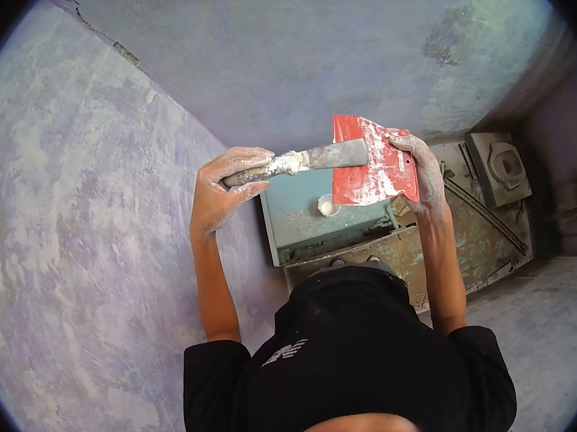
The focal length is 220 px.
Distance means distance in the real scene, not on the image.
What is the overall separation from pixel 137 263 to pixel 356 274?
1.635ft

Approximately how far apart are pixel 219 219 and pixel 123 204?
10.69 inches

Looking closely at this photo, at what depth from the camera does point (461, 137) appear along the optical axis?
1.25m

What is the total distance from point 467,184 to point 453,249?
5.188ft

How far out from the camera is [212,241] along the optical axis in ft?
1.06

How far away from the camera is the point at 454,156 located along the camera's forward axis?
1339 millimetres

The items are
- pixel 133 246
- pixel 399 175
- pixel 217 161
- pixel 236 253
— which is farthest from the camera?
pixel 236 253

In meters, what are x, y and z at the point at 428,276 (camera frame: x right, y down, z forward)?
(0.245, 0.103, 0.319)

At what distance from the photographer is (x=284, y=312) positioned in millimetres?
442

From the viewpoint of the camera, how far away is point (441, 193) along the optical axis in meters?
0.24

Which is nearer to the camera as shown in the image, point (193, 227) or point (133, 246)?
point (193, 227)

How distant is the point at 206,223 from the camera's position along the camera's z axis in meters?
0.28

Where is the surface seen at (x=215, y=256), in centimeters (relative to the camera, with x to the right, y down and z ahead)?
(-11.6, 6.4, 33.3)

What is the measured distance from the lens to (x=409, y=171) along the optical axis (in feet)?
0.79

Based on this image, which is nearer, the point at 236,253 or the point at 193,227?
the point at 193,227

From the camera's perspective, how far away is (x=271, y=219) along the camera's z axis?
1012mm

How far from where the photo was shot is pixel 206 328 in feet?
1.19

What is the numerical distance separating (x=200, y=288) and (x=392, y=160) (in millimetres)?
354

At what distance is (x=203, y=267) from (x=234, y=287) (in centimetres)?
48.3

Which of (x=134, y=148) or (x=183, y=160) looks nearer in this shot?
(x=134, y=148)

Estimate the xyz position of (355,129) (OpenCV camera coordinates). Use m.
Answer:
(0.085, -0.111, 0.260)

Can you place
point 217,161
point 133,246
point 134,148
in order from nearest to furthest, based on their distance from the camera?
point 217,161
point 133,246
point 134,148

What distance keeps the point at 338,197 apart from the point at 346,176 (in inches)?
1.12
